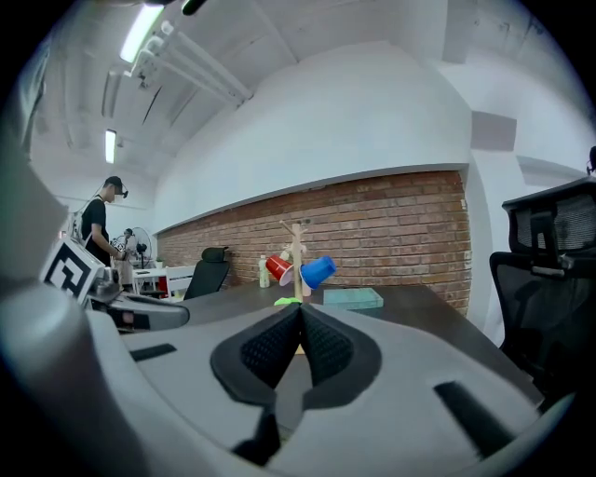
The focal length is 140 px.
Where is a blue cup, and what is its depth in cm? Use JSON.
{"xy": [315, 272], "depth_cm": 34.0}
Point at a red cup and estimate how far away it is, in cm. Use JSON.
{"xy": [280, 268], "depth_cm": 37.9}
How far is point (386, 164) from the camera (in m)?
0.656
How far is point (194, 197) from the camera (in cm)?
158.5
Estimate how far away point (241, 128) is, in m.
1.241
